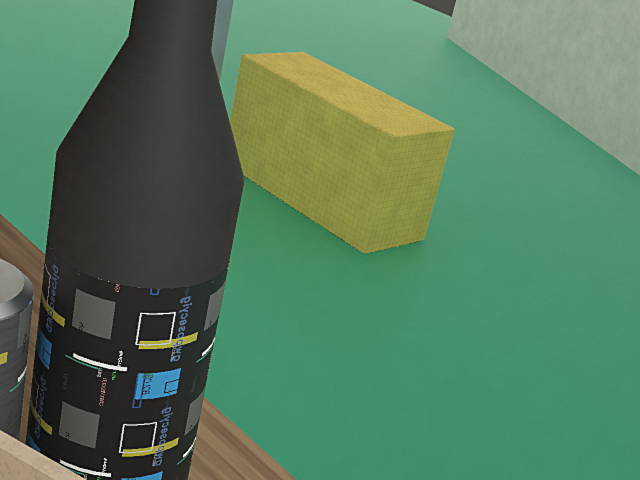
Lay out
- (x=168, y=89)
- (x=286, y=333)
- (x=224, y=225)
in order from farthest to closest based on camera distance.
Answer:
(x=286, y=333) → (x=224, y=225) → (x=168, y=89)

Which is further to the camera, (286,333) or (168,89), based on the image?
(286,333)

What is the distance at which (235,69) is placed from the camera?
161.18 inches

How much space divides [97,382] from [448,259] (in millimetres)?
2512

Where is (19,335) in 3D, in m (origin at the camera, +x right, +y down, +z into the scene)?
(-0.120, 0.038, 0.413)

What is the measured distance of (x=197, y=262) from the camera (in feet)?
1.34

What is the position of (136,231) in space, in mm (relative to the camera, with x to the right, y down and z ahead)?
(-69, -3, 391)

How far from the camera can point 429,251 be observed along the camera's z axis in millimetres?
2914

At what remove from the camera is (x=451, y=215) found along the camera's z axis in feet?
10.46

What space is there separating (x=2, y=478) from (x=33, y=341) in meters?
0.28

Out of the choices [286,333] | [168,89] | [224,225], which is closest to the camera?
[168,89]

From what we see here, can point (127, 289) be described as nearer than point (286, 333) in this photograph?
Yes

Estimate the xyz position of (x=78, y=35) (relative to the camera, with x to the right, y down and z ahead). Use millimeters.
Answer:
(-949, -804, 4069)

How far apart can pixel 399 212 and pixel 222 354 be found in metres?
0.81

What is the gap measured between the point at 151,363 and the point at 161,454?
5.0 centimetres

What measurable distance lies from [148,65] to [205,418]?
0.860 feet

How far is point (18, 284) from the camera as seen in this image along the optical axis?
1.366 feet

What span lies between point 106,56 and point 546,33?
1.92 metres

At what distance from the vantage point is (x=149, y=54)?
38.5 cm

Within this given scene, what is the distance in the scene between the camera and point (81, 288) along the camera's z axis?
1.332ft

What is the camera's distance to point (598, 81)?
4.20 meters

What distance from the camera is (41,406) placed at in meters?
0.44
